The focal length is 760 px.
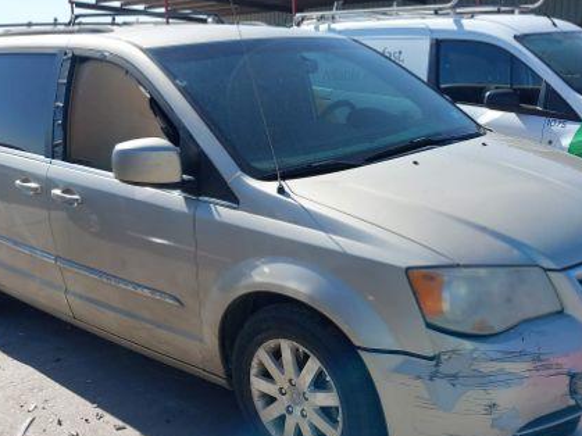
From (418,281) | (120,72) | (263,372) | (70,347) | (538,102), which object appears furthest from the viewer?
(538,102)

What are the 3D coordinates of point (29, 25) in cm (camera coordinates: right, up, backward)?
(-171, 126, -504)

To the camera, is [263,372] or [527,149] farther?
[527,149]

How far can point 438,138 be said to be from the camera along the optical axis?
12.0 ft

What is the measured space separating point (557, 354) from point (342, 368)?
735mm

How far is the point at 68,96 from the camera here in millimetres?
3859

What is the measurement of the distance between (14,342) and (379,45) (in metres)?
4.39

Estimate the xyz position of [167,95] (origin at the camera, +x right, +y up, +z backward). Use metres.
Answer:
(-0.53, 0.53, -3.31)

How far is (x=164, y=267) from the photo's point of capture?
10.9 feet

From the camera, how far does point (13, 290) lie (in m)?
4.52

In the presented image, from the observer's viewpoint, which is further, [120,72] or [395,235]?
[120,72]

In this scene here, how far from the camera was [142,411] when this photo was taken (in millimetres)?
3729

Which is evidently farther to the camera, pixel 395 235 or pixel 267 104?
pixel 267 104

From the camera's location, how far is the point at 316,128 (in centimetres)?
346

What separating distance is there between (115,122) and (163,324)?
1.00 meters

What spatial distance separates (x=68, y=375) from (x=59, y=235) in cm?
86

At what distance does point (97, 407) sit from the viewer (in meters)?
3.80

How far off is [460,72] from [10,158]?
410 cm

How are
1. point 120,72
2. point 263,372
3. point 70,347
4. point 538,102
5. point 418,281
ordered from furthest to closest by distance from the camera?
1. point 538,102
2. point 70,347
3. point 120,72
4. point 263,372
5. point 418,281

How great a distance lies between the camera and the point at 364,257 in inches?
103

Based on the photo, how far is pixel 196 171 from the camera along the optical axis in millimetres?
3172

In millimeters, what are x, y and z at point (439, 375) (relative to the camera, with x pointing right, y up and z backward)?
(492, -522, -2476)

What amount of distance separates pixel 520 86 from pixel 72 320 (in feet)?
13.8
